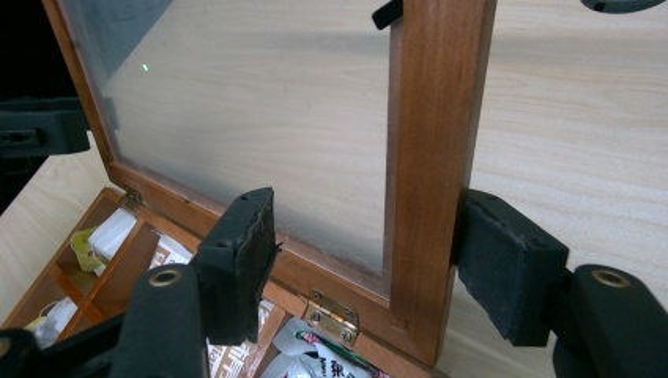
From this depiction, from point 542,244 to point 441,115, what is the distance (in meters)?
0.031

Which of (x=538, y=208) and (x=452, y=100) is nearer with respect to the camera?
(x=452, y=100)

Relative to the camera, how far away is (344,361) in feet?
0.436

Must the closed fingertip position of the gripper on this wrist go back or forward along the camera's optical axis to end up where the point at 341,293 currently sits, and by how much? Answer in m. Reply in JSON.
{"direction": "forward", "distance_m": 0.030}

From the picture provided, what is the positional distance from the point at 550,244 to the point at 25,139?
237mm

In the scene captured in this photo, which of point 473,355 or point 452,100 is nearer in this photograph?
point 452,100

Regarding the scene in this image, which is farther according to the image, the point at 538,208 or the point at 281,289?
the point at 538,208

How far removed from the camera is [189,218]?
0.662ft

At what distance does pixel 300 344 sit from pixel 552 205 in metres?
0.140

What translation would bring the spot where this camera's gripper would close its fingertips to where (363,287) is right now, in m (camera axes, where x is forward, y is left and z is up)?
(0.028, -0.003, -0.034)

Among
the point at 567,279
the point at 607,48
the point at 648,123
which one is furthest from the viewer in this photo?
the point at 607,48

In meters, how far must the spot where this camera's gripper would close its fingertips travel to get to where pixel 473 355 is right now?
0.100

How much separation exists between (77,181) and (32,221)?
0.069 metres

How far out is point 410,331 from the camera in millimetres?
118

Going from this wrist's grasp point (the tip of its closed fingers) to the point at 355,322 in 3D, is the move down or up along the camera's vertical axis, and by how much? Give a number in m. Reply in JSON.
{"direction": "down", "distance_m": 0.046}

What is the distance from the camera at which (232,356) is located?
16.0 cm

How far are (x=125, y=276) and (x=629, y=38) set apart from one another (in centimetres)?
33.3

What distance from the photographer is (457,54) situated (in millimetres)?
62

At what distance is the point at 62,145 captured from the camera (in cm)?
18.6

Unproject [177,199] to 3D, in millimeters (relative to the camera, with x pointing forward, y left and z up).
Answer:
(214, 98, -7)

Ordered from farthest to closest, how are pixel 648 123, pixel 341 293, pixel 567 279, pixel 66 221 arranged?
1. pixel 66 221
2. pixel 648 123
3. pixel 341 293
4. pixel 567 279

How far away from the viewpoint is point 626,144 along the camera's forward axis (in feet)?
0.562

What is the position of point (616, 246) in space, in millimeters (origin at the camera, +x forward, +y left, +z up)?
(154, -128, -26)

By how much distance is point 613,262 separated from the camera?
0.152 metres

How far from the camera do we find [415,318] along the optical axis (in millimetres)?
95

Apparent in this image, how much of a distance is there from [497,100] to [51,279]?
324mm

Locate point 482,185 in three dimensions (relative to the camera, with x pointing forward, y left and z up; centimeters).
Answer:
(19.1, -8.4, 0.2)
